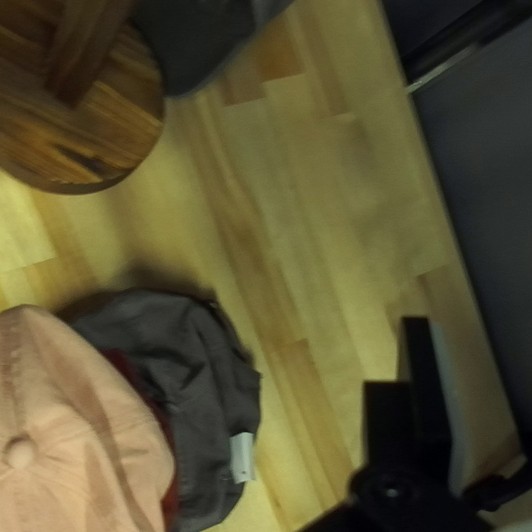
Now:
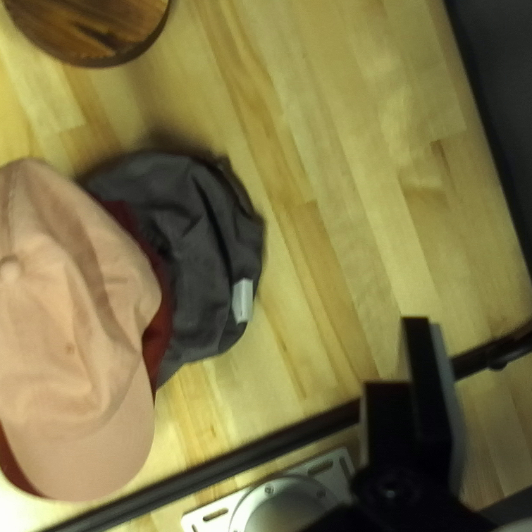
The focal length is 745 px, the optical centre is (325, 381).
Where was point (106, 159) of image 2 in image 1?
[81, 298]
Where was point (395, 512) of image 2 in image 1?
on the gripper
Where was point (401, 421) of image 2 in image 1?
on the gripper
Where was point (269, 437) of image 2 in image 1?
out of view
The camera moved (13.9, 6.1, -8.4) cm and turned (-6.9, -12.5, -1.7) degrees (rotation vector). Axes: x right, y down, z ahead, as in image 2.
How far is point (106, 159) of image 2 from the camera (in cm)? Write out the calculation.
Match in image 1: (81, 298)
Lens distortion: small
With the camera's turn undone = (81, 298) rotated by (6.9, 12.5, 1.7) degrees = (252, 206)
Disparity in x = 252 - 106 = 146 px
Pixels from centre = 252 - 325 = -73 px
Depth = (focal length * move right - pixels from centre * move ahead) / disparity = (745 * 13.9 - (-73) * (-8.4)) / 146 = (10355.5 - 613.2) / 146 = 9742.3 / 146 = 66.7 cm
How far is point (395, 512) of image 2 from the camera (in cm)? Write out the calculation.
Match in image 1: it moves with the camera, so can't triangulate
Depth ≈ 9.9 cm
